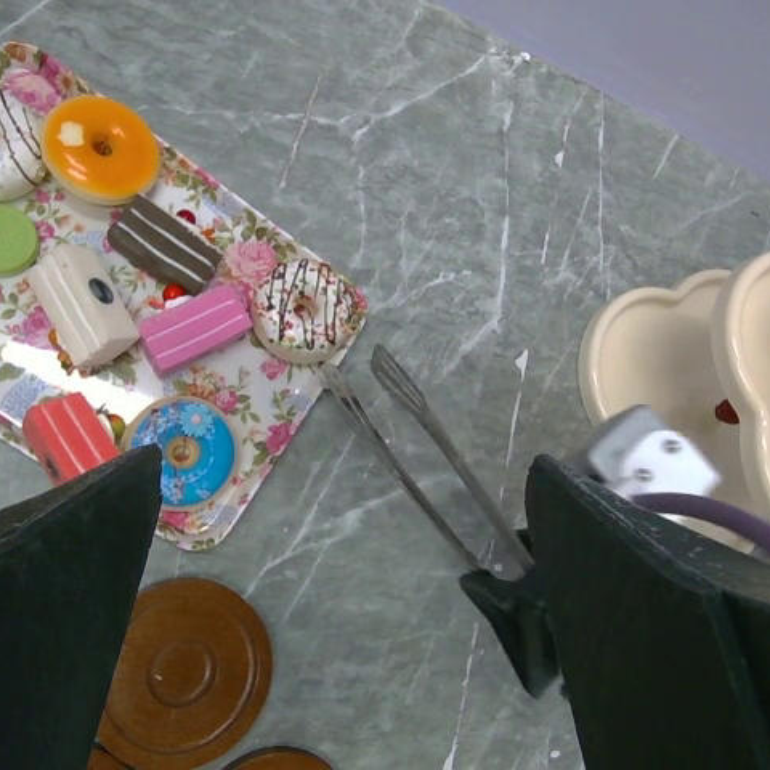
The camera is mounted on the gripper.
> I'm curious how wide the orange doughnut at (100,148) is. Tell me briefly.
Probably around 6.6cm.
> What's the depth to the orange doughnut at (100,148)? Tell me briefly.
Looks like 38.7cm.
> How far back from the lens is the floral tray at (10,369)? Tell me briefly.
37.5cm, roughly.
